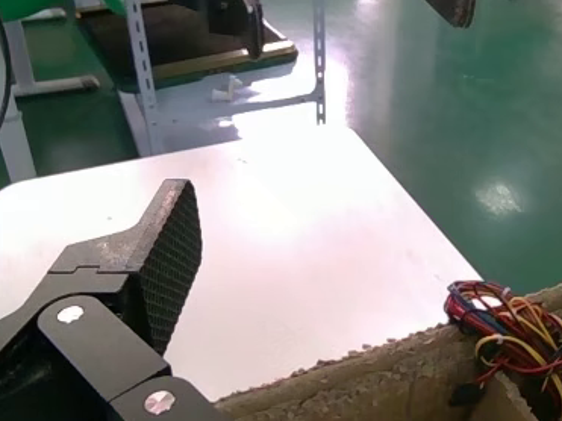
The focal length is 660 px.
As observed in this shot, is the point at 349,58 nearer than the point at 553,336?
No

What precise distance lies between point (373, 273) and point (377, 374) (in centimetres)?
44.0

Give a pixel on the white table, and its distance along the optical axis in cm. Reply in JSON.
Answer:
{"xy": [226, 229], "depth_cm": 95.3}

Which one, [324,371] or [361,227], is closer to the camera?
[324,371]

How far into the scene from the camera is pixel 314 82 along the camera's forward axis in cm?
190.0

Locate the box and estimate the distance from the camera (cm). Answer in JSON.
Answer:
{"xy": [391, 394], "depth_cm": 43.5}

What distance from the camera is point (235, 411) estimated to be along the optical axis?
0.406 metres

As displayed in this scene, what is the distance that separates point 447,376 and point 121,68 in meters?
1.492

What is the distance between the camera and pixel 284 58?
1910 mm

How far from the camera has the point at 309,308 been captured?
0.819 meters

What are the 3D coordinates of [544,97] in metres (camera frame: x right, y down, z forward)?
(1.083, -0.462, 2.574)

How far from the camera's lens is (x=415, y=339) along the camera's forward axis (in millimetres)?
429

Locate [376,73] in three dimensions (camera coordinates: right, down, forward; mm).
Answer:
(418, -596, 2810)

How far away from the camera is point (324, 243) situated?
0.912 metres

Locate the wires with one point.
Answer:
(518, 335)

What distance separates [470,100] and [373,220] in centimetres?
182.4

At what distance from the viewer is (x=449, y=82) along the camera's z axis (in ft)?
8.893

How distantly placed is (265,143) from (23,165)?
2.821ft

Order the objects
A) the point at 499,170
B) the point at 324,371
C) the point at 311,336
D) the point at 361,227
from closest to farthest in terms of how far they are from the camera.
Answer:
the point at 324,371
the point at 311,336
the point at 361,227
the point at 499,170

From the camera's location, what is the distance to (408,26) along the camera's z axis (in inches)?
126.13
